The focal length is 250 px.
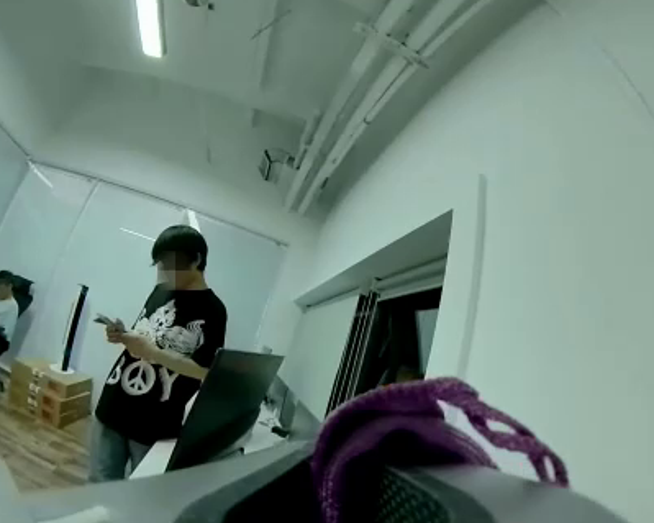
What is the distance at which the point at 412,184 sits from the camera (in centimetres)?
114.0

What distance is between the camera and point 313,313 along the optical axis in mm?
2364

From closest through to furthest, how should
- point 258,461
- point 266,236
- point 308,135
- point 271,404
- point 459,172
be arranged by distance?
point 258,461
point 459,172
point 271,404
point 308,135
point 266,236

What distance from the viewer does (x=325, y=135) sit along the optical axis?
1937mm

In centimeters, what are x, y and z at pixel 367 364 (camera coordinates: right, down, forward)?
(22.9, 57.2, 128.7)

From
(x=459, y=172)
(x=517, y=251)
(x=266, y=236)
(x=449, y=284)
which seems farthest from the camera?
(x=266, y=236)

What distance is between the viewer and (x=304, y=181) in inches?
101.80

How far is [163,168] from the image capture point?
8.874ft

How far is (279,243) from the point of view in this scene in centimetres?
296.1

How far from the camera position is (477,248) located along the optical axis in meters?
0.595

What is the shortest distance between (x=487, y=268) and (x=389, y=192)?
0.914 metres

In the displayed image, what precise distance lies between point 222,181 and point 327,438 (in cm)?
327.4

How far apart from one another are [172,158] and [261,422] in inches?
120.93

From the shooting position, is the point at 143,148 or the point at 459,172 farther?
the point at 143,148

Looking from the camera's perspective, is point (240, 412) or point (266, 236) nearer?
point (240, 412)

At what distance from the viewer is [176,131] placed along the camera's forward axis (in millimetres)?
2845

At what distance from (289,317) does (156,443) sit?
2097mm

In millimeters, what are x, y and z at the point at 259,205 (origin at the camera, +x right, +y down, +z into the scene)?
(-804, -683, 3000)

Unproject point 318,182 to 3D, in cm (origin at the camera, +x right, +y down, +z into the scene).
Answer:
(-8.3, -79.0, 251.0)

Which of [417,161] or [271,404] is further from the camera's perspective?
[271,404]

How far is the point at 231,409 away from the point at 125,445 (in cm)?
75.8

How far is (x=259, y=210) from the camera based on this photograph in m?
2.984

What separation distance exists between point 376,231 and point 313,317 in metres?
1.266
